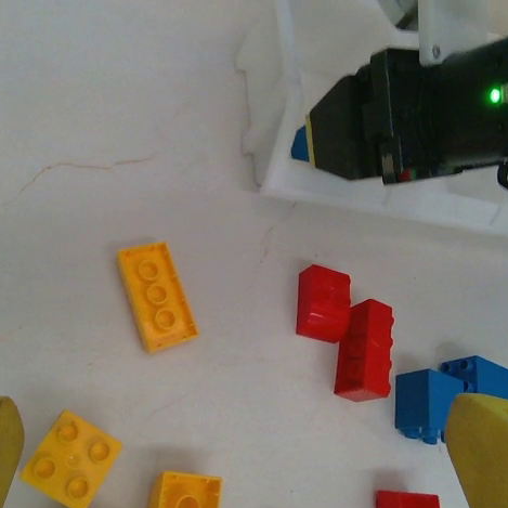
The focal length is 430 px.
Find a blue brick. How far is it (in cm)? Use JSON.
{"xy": [426, 392], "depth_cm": 28.2}
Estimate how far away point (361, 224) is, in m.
0.361
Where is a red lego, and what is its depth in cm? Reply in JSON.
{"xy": [323, 287], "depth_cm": 29.4}
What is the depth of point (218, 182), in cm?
32.0
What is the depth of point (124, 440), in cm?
22.8
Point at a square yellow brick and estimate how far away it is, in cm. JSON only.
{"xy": [72, 460], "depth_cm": 18.3}
